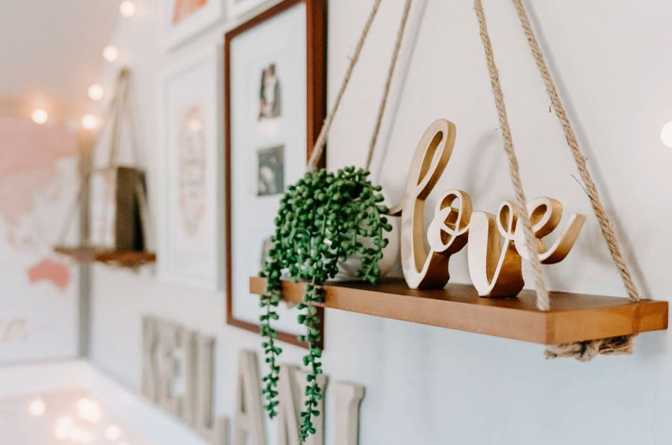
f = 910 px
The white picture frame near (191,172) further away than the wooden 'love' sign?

yes

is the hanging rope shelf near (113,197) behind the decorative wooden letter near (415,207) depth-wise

yes

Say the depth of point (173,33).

About 1.71 meters from the camera.

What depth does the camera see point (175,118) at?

The camera is 1.72 meters from point (175,118).

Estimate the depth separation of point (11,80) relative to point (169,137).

Roughly 0.33 meters farther from the camera.

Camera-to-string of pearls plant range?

About 1.04 meters from the camera.

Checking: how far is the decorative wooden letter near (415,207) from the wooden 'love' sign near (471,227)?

Around 0.12 meters, point to point.

